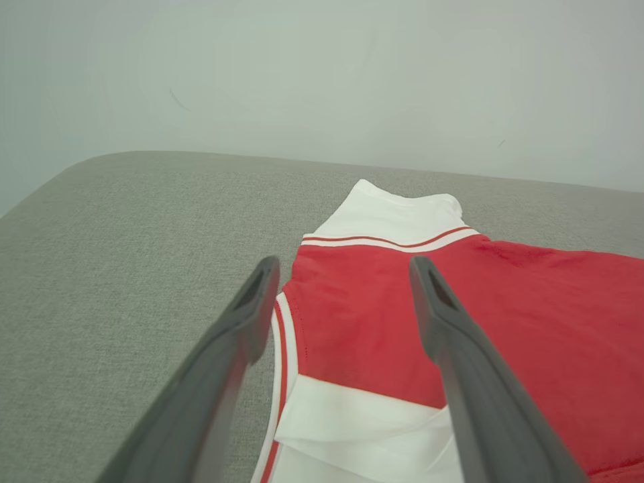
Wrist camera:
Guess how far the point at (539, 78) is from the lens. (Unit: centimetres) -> The range from the camera to the point at (539, 78) is 50.7 cm.
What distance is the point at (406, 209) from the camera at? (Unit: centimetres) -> The distance between the lens and the point at (406, 209) is 32.2 cm.
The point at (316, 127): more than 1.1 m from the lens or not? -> No.
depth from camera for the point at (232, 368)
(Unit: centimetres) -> In camera coordinates, the point at (232, 368) has a depth of 7.3 cm.
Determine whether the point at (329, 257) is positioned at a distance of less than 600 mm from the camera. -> Yes.
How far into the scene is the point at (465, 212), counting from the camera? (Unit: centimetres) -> In camera coordinates, the point at (465, 212) has a depth of 33.4 cm.
